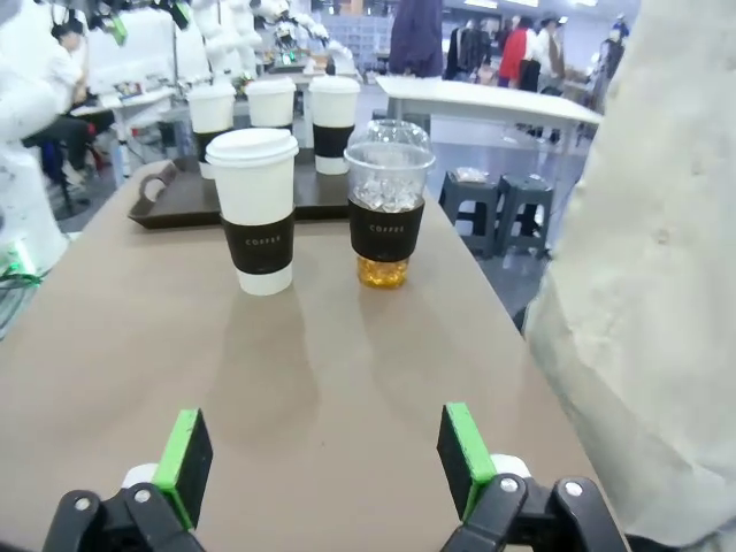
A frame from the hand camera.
Q1. Which one is less deep in the scene, the white cup seen at 259,208 or the surface at 131,107?
A1. white cup seen at 259,208

Q2. What distance separates the surface at 489,212 from the camera? Give it in feet. Number only.
A2. 7.0

Q3. How much farther from the viewer is the surface at 476,179 than the surface at 77,240? Give it in feet. Number only.
A3. 5.1

Q4. So which is further, the surface at 86,133 or the surface at 558,423?
A4. surface at 86,133

Q5. Distance, the surface at 301,237 to the white cup seen at 259,208? Give it in feet. Number only.
A5. 0.6

